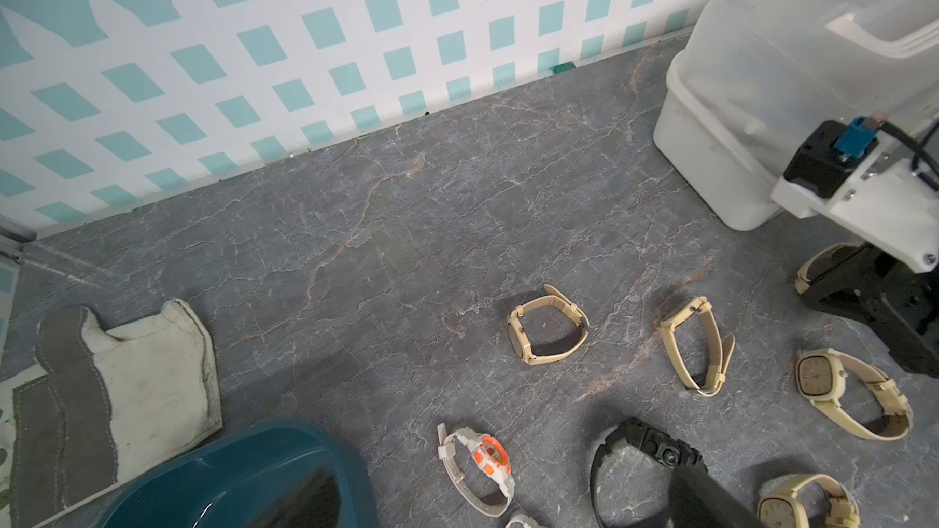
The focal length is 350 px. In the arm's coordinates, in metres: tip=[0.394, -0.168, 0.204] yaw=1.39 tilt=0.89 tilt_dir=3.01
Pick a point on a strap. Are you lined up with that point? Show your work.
Strap: at (670, 453)
Spot straight below the gripper: (511, 470)
Error right in the picture ≈ 0.102 m
Error up in the picture ≈ 0.010 m
Picture right, in the arm's axes = (cos(yaw), sin(yaw)) = (cos(1.39), sin(1.39)) = (0.180, 0.984)
Picture up, in the arm's axes = (-sin(yaw), cos(yaw)) = (-0.984, 0.180)
Move = error right × picture right + error up × picture up = 0.102 × (0.180, 0.984) + 0.010 × (-0.984, 0.180) = (0.009, 0.102) m
Target = tip + move = (0.394, -0.168) + (0.009, 0.102) = (0.403, -0.066) m
Length of the move = √(0.009² + 0.102²) = 0.102 m
Lined up (within 0.02 m)? 0.102 ≥ 0.02, so no
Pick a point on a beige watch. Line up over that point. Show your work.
Beige watch: at (556, 299)
Spot straight below the gripper: (511, 470)
Error right in the picture ≈ 0.041 m
Error up in the picture ≈ 0.125 m
Picture right, in the arm's axes = (cos(yaw), sin(yaw)) = (cos(1.39), sin(1.39)) = (0.180, 0.984)
Picture up, in the arm's axes = (-sin(yaw), cos(yaw)) = (-0.984, 0.180)
Move = error right × picture right + error up × picture up = 0.041 × (0.180, 0.984) + 0.125 × (-0.984, 0.180) = (-0.116, 0.063) m
Target = tip + move = (0.394, -0.168) + (-0.116, 0.063) = (0.278, -0.105) m
Length of the move = √((-0.116)² + 0.063²) = 0.132 m
Lined up already (within 0.02 m)? 0.132 ≥ 0.02, so no
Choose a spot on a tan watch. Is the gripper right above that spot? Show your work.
Tan watch: at (698, 306)
Spot straight below the gripper: (511, 470)
Error right in the picture ≈ 0.150 m
Error up in the picture ≈ 0.110 m
Picture right, in the arm's axes = (cos(yaw), sin(yaw)) = (cos(1.39), sin(1.39)) = (0.180, 0.984)
Picture up, in the arm's axes = (-sin(yaw), cos(yaw)) = (-0.984, 0.180)
Move = error right × picture right + error up × picture up = 0.150 × (0.180, 0.984) + 0.110 × (-0.984, 0.180) = (-0.081, 0.167) m
Target = tip + move = (0.394, -0.168) + (-0.081, 0.167) = (0.313, -0.001) m
Length of the move = √((-0.081)² + 0.167²) = 0.186 m
Lined up (within 0.02 m)? 0.186 ≥ 0.02, so no
